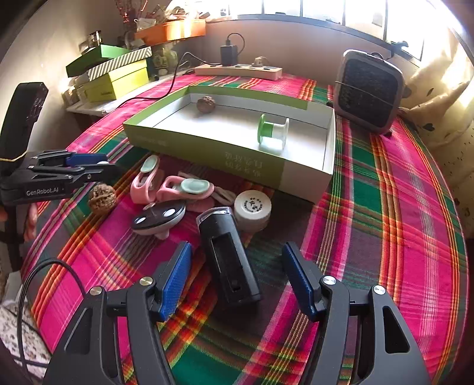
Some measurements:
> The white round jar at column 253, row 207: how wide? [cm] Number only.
2.6
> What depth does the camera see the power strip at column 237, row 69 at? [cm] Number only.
40.2
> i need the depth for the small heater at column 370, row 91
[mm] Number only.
188
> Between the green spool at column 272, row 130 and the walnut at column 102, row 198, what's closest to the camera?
walnut
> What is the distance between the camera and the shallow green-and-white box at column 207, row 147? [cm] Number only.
15.2
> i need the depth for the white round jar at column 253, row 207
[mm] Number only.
125
